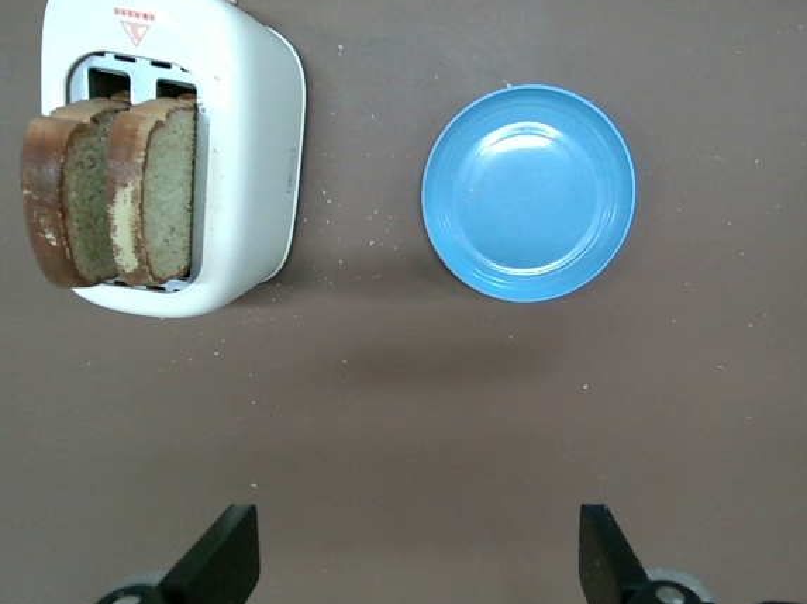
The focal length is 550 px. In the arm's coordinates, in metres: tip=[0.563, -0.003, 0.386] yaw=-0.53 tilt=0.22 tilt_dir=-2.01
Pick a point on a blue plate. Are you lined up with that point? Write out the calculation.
Blue plate: at (530, 176)
Spot straight below the gripper: (436, 254)
Offset right in the image ~ 0.091 m
Offset up in the image ~ 0.074 m
Image right, in the arm's axes = (cos(yaw), sin(yaw)) = (cos(-0.53), sin(-0.53)) = (0.863, -0.506)
Image up, in the arm's axes = (-sin(yaw), cos(yaw)) = (0.506, 0.863)
Move = offset right * image right + offset up * image up = 0.091 * (0.863, -0.506) + 0.074 * (0.506, 0.863) = (0.116, 0.018) m
Goal = tip + move = (0.563, -0.003) + (0.116, 0.018) = (0.679, 0.015) m
Distance to move = sqrt(0.116**2 + 0.018**2) = 0.117 m
Lined up (within 0.02 m)? 0.117 >= 0.02, so no
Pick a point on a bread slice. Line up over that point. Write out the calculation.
Bread slice: at (64, 148)
Spot straight below the gripper: (436, 254)
Offset right in the image ~ -0.191 m
Offset up in the image ~ 0.108 m
Image right, in the arm's axes = (cos(yaw), sin(yaw)) = (cos(-0.53), sin(-0.53)) = (0.863, -0.506)
Image up, in the arm's axes = (-sin(yaw), cos(yaw)) = (0.506, 0.863)
Move = offset right * image right + offset up * image up = -0.191 * (0.863, -0.506) + 0.108 * (0.506, 0.863) = (-0.110, 0.190) m
Goal = tip + move = (0.563, -0.003) + (-0.110, 0.190) = (0.453, 0.187) m
Distance to move = sqrt((-0.110)**2 + 0.190**2) = 0.220 m
Lined up already (within 0.02 m)? 0.220 >= 0.02, so no
